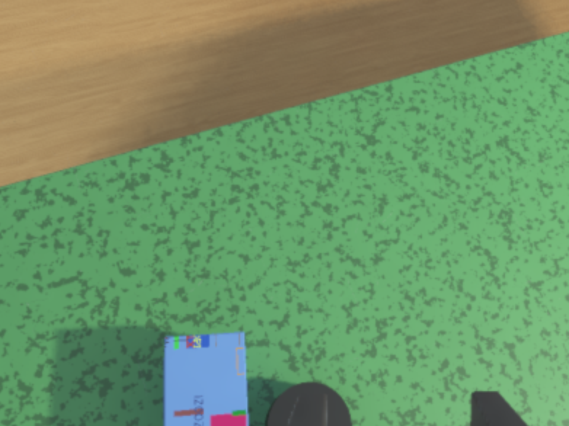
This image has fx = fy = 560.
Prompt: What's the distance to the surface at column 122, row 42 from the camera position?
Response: 120.0 centimetres

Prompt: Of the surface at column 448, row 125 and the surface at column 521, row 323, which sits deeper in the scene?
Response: The surface at column 448, row 125

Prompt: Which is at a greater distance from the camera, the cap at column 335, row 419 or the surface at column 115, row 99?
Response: The surface at column 115, row 99

